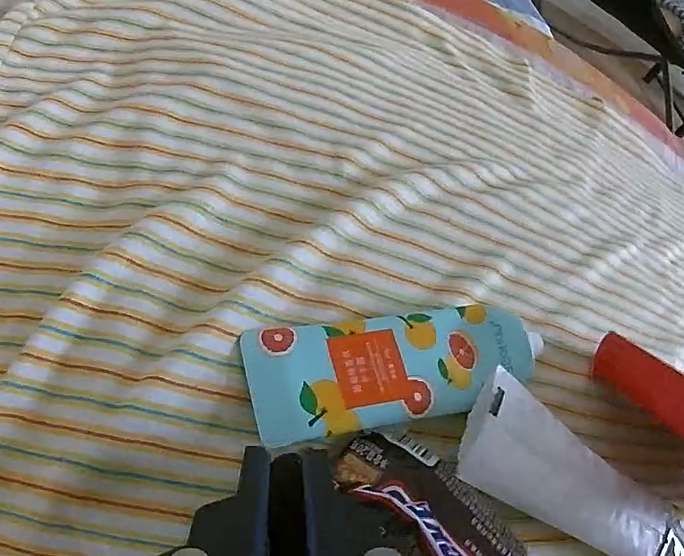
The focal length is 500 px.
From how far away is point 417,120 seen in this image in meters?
0.232

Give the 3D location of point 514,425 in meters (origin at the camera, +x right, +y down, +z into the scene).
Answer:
(0.056, 0.045, 0.148)

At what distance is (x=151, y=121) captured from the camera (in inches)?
6.86

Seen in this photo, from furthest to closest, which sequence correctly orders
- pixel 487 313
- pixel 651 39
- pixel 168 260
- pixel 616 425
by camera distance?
pixel 651 39, pixel 616 425, pixel 487 313, pixel 168 260

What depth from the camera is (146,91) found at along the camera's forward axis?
18.1 centimetres

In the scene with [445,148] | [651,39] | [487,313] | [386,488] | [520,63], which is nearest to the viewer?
[386,488]

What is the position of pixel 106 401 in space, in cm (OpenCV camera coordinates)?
(-6.3, 3.3, 12.1)

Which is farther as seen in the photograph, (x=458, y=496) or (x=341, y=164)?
(x=341, y=164)

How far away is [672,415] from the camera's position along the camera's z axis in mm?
149

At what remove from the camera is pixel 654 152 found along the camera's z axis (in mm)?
360

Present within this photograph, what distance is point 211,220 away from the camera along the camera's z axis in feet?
0.530

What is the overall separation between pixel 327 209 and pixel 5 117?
13.0 centimetres

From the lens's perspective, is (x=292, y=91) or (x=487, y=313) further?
(x=292, y=91)

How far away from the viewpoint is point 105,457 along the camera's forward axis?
0.115m

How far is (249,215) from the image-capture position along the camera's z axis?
0.168m

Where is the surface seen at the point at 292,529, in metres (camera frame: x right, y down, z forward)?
(-0.010, 0.054, 0.097)

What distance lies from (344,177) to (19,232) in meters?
0.120

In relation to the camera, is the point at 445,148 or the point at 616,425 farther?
the point at 445,148

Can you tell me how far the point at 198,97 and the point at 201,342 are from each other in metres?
0.106

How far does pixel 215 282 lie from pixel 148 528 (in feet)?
0.249

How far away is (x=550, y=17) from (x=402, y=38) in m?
1.519

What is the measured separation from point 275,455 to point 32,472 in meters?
0.068

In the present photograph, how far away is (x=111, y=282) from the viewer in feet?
0.450
